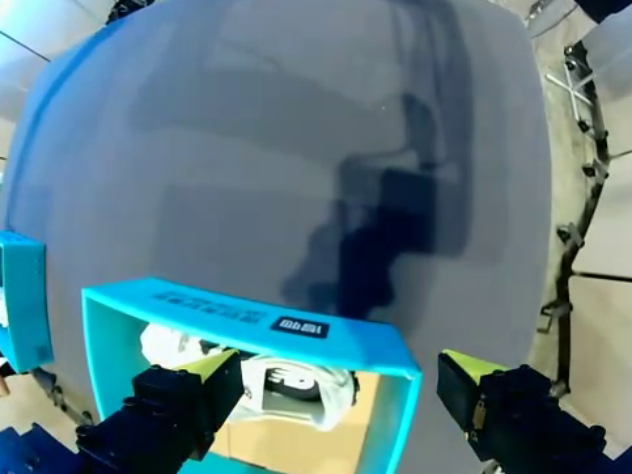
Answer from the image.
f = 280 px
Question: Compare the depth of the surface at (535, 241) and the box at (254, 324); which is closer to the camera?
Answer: The box at (254, 324) sits closer.

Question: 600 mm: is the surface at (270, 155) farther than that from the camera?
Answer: No

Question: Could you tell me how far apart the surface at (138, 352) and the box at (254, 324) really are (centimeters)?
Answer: The distance is about 24.4 cm.

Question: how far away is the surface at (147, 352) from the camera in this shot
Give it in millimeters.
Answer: Around 301 mm.

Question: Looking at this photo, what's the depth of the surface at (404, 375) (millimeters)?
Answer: 192 mm.

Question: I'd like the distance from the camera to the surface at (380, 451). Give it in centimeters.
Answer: Roughly 22.9 cm.

